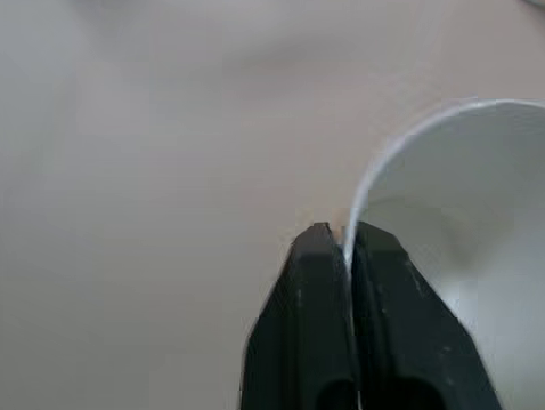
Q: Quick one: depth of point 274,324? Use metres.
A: ~0.067 metres
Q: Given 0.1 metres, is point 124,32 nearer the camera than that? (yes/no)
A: No
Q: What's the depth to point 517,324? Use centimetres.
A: ~12.5 centimetres
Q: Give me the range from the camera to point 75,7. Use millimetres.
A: ~166 millimetres
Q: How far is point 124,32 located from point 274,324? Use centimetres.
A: ~14.0 centimetres
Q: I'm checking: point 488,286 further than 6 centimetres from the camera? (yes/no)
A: Yes
